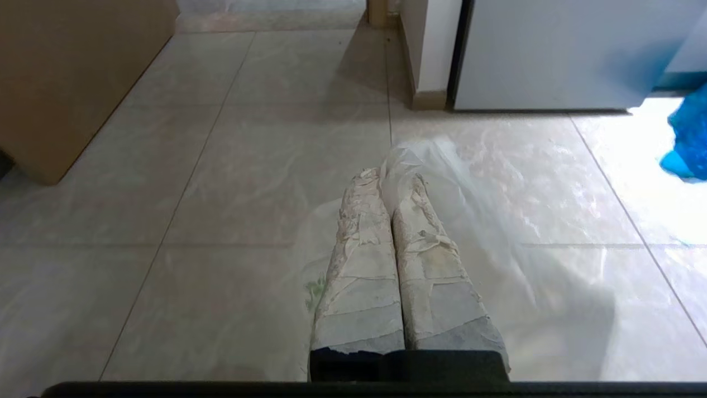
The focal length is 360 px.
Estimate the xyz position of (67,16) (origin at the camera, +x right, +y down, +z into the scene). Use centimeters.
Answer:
(-88.3, -56.3, 111.4)

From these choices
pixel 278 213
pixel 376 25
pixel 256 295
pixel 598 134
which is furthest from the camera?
pixel 376 25

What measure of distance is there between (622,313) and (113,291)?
3.722 ft

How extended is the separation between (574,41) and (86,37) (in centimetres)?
152.4

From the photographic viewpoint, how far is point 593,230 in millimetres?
900

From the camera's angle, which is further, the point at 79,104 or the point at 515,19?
the point at 79,104

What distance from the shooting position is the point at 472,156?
1.091 metres

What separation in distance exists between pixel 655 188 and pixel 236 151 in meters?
1.228

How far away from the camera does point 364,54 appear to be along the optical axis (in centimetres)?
153.6

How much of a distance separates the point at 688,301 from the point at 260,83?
1430 mm

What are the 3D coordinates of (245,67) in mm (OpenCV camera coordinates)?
(-447, -539, 1491)

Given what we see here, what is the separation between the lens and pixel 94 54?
1222 mm

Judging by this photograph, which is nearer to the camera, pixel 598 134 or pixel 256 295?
pixel 256 295

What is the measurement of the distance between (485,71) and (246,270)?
90.2cm

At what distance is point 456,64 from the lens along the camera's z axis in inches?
44.03

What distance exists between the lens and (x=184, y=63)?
5.045 ft

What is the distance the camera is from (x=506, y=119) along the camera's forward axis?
47.53 inches

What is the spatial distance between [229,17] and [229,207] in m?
1.313

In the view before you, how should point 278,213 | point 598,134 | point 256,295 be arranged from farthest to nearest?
point 598,134, point 278,213, point 256,295

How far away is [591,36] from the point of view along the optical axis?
1.017m

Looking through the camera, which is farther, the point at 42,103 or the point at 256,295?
the point at 42,103

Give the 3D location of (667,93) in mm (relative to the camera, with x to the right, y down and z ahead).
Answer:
(1114, -377, 1271)

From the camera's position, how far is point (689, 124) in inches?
43.44
